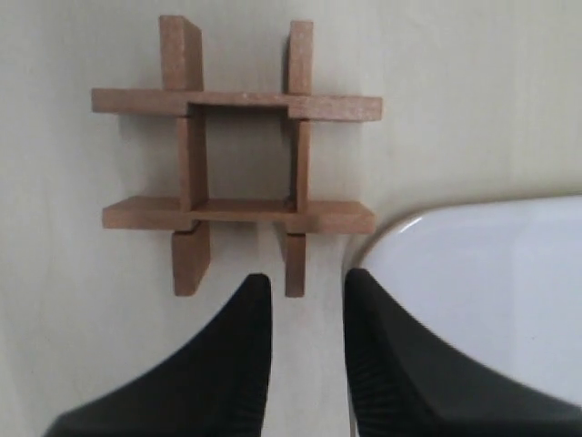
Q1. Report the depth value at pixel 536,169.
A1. It's roughly 5.9 inches from the lens.

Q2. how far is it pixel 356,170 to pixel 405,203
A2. About 0.8 inches, straight-line.

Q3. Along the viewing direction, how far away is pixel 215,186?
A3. That's 5.7 inches.

